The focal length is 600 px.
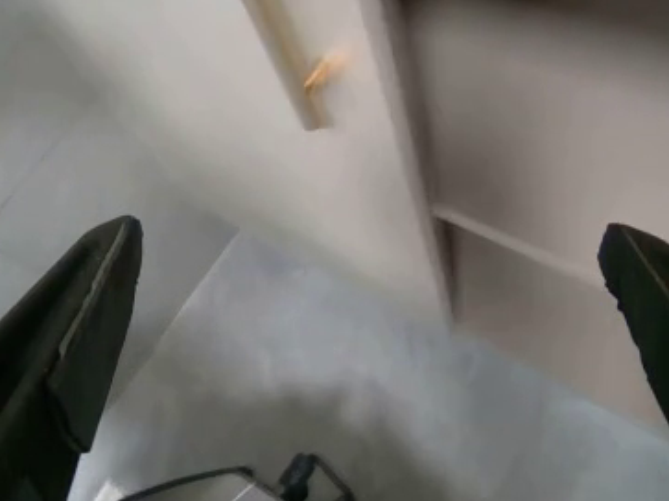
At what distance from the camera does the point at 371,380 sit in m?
0.883

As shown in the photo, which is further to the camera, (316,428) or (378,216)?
(316,428)

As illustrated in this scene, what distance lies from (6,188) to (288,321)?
0.444 meters

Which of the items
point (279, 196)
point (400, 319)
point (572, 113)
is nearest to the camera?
point (572, 113)

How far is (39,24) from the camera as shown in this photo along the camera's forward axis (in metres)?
0.627

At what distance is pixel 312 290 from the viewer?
3.181 feet

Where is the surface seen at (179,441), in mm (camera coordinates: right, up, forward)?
(-238, -292, 919)

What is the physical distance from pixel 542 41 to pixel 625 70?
7.3cm

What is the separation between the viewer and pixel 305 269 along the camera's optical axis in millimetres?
989

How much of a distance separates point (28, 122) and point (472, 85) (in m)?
0.492

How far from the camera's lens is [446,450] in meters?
0.815

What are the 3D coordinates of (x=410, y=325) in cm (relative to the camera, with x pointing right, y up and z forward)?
(11.2, -11.2, 90.7)

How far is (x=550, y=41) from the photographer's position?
0.521 meters

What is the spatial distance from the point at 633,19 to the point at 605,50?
3.4 centimetres

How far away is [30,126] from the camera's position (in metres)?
0.683

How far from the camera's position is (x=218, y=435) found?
907 mm

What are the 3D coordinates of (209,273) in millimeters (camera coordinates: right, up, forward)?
(-213, -39, 1023)

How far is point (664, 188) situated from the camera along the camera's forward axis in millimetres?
460

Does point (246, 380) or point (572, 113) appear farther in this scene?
point (246, 380)

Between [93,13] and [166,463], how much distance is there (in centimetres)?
65.8

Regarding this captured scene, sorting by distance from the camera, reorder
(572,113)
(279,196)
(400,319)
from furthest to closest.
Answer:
(400,319)
(279,196)
(572,113)

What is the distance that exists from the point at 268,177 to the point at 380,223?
146 millimetres
